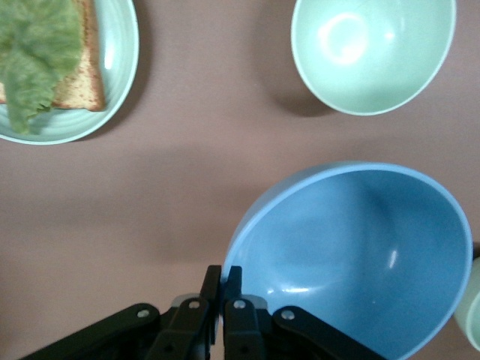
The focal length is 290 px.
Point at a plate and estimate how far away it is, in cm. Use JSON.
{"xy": [57, 127], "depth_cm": 28.9}
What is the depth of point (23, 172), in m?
0.309
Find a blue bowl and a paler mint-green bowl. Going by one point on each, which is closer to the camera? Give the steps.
Blue bowl: pixel (361, 244), depth: about 18.7 cm
Paler mint-green bowl: pixel (367, 55), depth: about 28.1 cm
Compare the depths: 18.7 < 28.1
Answer: blue bowl
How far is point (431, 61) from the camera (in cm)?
24.9
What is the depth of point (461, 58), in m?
0.298
